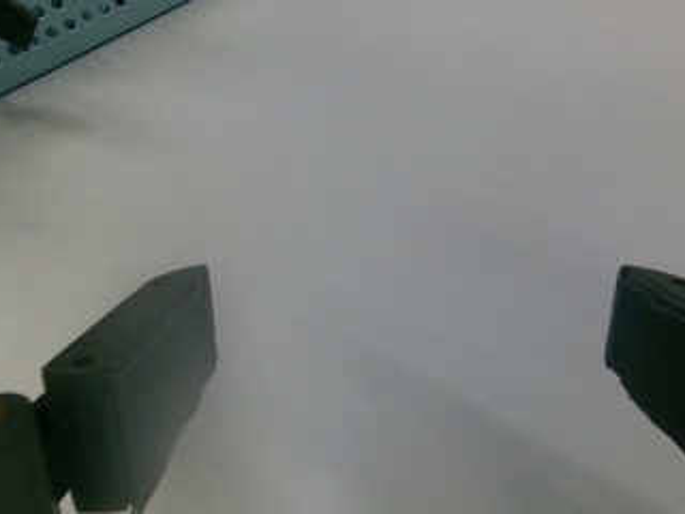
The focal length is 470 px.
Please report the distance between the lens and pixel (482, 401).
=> About 14.4 cm from the camera.
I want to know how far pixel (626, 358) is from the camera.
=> Looks like 8.6 cm.
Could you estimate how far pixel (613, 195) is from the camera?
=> That's 18.6 cm.
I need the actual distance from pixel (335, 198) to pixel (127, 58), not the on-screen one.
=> 25.1 cm or so.
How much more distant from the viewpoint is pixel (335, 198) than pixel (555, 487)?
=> Depth difference is 9.2 cm.
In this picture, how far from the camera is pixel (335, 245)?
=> Roughly 19.8 cm.
